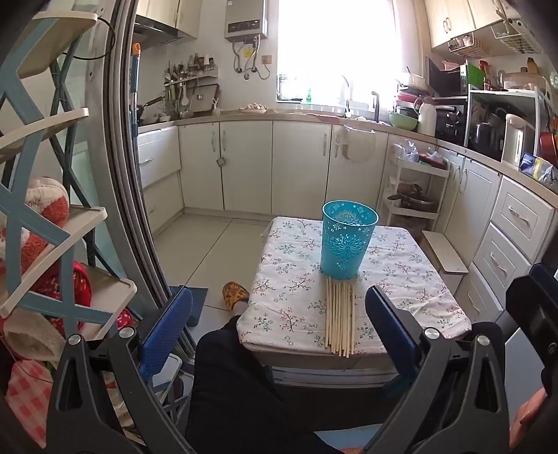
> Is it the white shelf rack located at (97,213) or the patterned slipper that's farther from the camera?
the patterned slipper
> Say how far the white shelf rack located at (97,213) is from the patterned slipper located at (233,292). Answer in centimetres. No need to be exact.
76 cm
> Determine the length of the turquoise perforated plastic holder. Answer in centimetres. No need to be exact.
around 19 cm
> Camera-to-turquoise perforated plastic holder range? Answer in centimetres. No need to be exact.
Depth: 46 cm.
